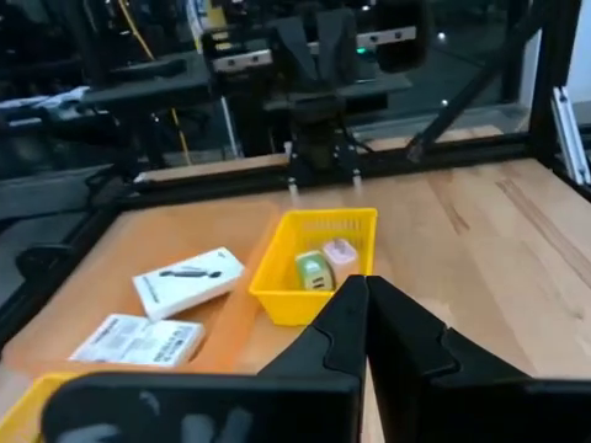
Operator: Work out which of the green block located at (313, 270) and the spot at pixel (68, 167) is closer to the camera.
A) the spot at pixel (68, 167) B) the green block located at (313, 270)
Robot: B
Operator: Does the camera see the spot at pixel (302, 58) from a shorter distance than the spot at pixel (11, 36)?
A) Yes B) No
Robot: A
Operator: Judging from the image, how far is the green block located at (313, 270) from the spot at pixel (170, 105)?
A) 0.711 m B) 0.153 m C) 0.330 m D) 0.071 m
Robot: A
